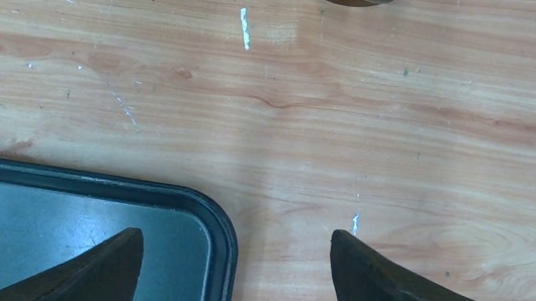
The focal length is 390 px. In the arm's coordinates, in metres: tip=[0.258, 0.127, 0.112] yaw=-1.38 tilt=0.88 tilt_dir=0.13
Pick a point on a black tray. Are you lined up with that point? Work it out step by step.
Black tray: at (8, 220)
Where the gripper would land if it went straight down: (230, 223)
Offset right in the image ≈ -0.133 m
Offset up in the image ≈ 0.001 m
Image right, in the arm's axes = (cos(yaw), sin(yaw)) = (cos(-1.38), sin(-1.38)) = (0.190, -0.982)
Image up, in the arm's axes = (-sin(yaw), cos(yaw)) = (0.982, 0.190)
Move = offset right * image right + offset up * image up = -0.133 * (0.190, -0.982) + 0.001 * (0.982, 0.190) = (-0.024, 0.131) m
New position = tip + move = (0.258, 0.127) + (-0.024, 0.131) = (0.234, 0.258) m
Length of the move = sqrt((-0.024)^2 + 0.131^2) = 0.133 m
Lined up (within 0.02 m)? 0.133 >= 0.02, so no
